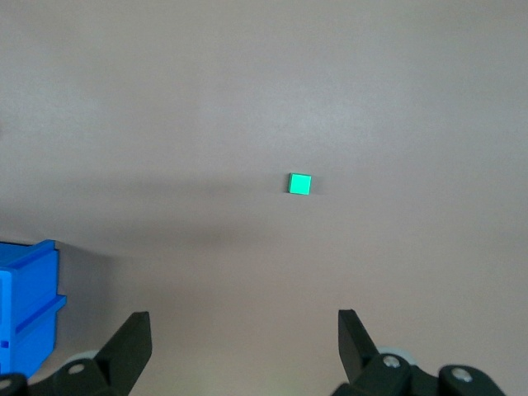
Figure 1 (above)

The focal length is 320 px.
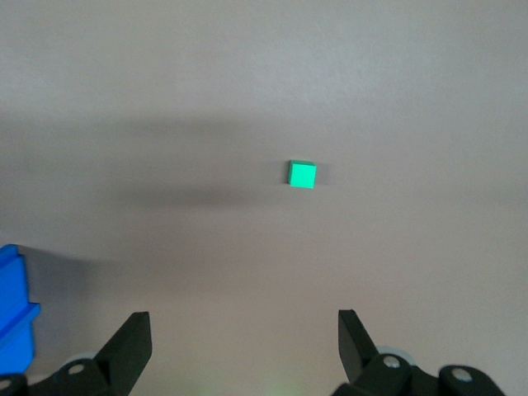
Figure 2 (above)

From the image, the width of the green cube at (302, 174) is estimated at 4.0 cm.
